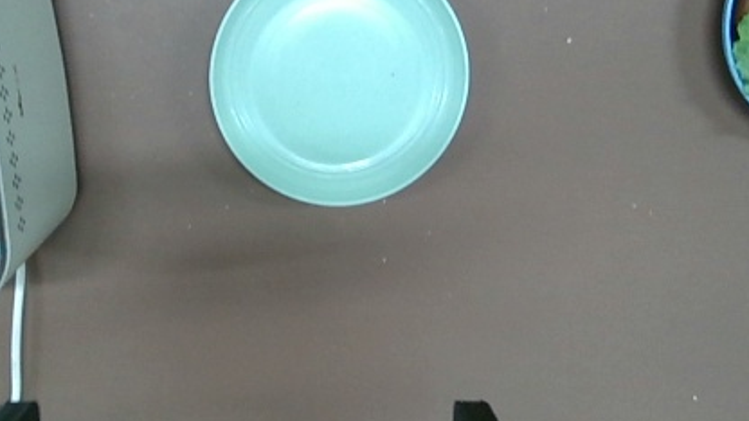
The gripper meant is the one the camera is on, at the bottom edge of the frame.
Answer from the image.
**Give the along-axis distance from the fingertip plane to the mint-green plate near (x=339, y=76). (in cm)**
39.3 centimeters

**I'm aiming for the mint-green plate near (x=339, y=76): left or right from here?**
right

